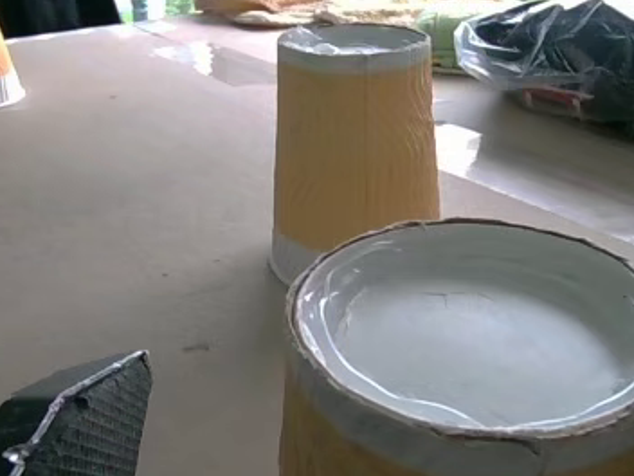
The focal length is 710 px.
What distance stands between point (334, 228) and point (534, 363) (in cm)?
16.6

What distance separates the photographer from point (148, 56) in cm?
68.4

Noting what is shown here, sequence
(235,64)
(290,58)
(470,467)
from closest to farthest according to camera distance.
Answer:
(470,467) → (290,58) → (235,64)

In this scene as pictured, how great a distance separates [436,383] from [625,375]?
2.3 cm

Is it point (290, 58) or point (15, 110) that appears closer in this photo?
point (290, 58)

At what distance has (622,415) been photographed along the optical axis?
0.08m

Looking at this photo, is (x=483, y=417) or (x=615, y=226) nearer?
(x=483, y=417)

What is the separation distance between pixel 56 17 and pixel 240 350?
81.9cm

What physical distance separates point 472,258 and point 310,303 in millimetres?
29

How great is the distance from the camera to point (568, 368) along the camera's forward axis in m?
0.09

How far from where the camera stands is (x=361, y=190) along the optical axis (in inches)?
9.79

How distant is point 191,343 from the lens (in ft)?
0.77

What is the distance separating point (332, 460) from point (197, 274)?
20.1 cm

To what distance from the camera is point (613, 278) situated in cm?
10.2

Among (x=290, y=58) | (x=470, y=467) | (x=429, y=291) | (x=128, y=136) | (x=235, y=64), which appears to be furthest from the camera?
(x=235, y=64)

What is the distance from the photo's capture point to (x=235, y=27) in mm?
777

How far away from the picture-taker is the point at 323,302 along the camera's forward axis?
102 mm

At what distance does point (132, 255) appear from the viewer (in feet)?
1.00

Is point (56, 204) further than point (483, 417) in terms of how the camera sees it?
Yes

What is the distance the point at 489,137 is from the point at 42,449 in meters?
0.39

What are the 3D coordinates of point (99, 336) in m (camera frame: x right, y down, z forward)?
(-0.074, 0.034, 0.243)

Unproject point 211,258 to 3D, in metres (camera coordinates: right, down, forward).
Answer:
(-0.043, 0.009, 0.296)

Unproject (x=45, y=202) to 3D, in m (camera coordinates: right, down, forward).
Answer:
(-0.136, -0.017, 0.363)
